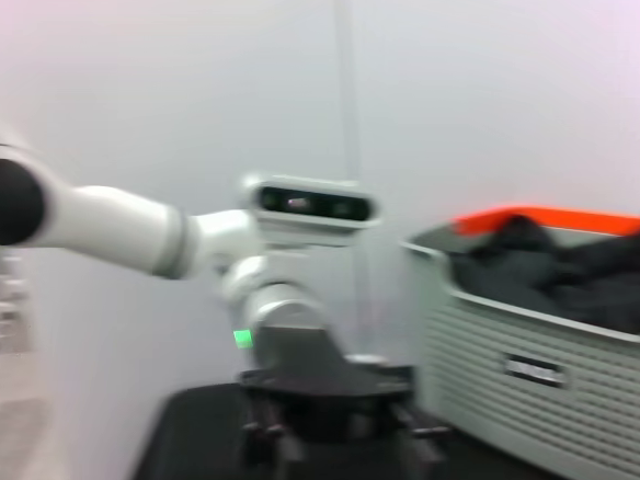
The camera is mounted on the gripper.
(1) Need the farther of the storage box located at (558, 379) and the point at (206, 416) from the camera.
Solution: My answer is the point at (206, 416).
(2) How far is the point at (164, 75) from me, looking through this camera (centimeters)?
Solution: About 75.4 centimeters.
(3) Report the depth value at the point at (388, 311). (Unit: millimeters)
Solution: Estimated at 877 millimeters.
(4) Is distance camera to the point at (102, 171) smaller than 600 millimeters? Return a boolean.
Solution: false
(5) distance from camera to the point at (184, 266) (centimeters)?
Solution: Estimated at 54.1 centimeters.
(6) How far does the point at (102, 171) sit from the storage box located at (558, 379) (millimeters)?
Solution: Straight line: 536 millimeters.
